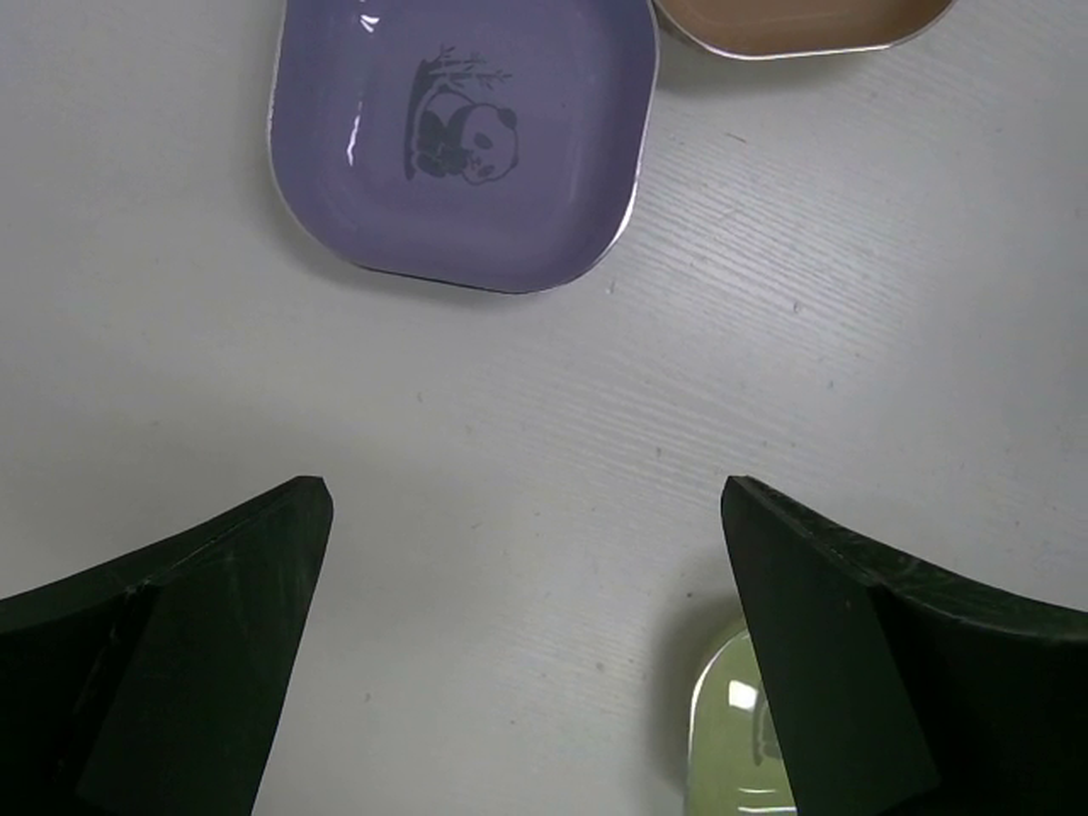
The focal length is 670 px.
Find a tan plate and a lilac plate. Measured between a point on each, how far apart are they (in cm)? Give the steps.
Tan plate: at (745, 29), depth: about 28.8 cm
Lilac plate: at (454, 143), depth: about 28.6 cm
Difference across the image: about 13.6 cm
Depth difference = 28.8 - 28.6 = 0.2 cm
Total distance = sqrt(difference across the image^2 + depth difference^2) = sqrt(13.6^2 + 0.2^2) = 13.6 cm
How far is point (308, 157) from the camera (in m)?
0.268
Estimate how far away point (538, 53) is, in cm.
28.2
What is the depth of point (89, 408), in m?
0.289
